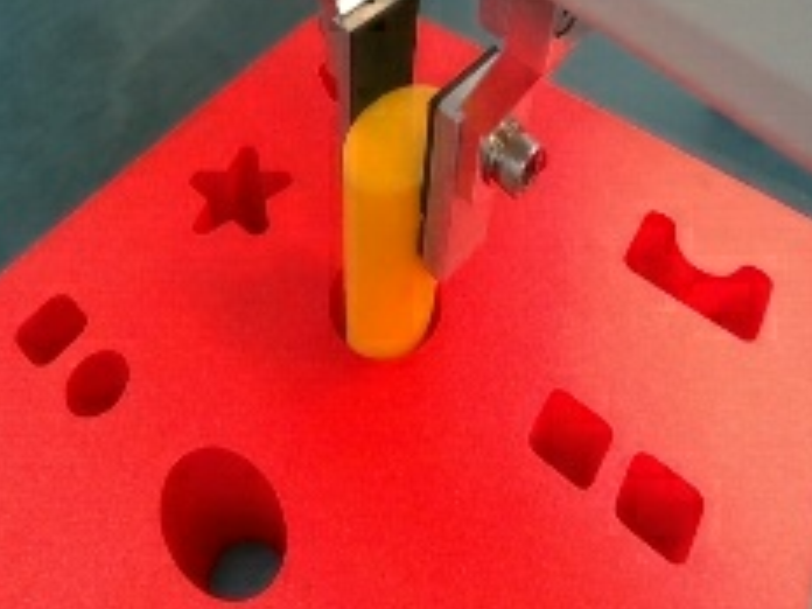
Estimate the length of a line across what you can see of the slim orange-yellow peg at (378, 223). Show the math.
Physical span ≈ 1.8 cm
Edges: (343, 224), (417, 223)
Span in the image = √((417 - 343)² + (224 - 223)²) = 74 px
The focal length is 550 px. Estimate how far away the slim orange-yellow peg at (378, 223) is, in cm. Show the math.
Distance = focal length · physical span / span in the image = 550 · 1.8 / 74 = 13.4 cm
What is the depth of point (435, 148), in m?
0.12
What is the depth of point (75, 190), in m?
0.26
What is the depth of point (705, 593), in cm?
12.9
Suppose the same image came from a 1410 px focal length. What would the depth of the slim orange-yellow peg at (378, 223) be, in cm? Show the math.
Distance = focal length · physical span / span in the image = 1410 · 1.8 / 74 = 34.3 cm
